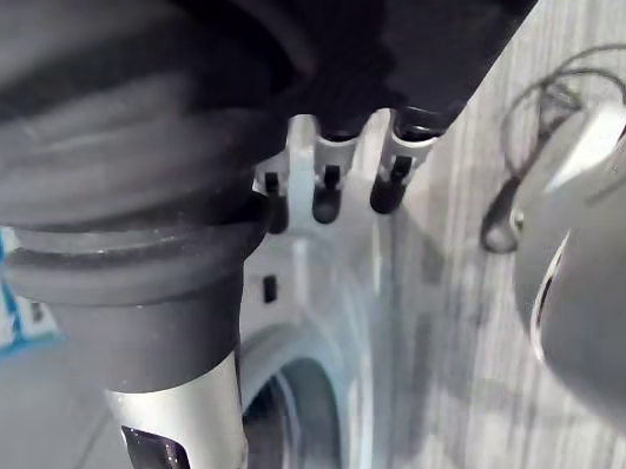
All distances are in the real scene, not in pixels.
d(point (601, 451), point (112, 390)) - 77 cm
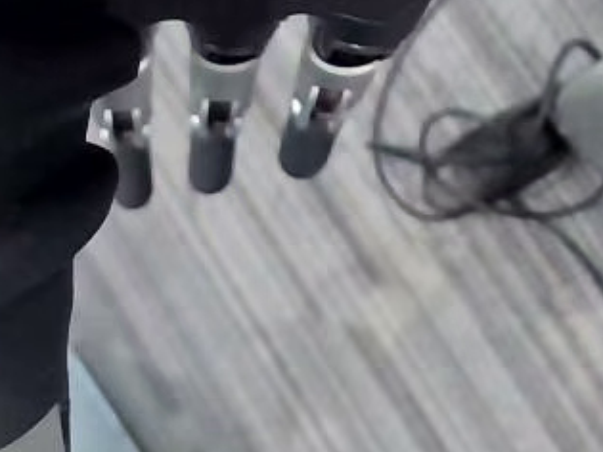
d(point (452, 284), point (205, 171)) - 48 cm
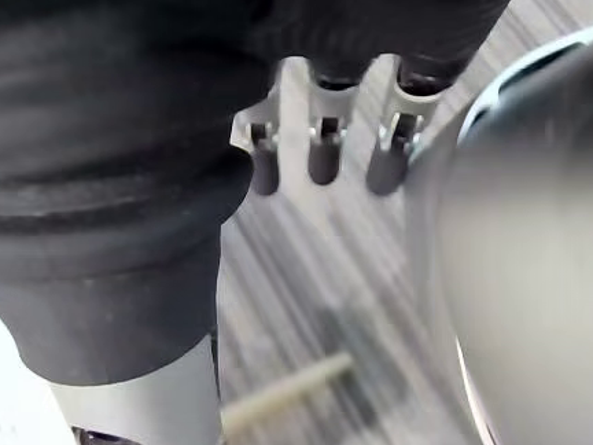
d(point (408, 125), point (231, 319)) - 63 cm
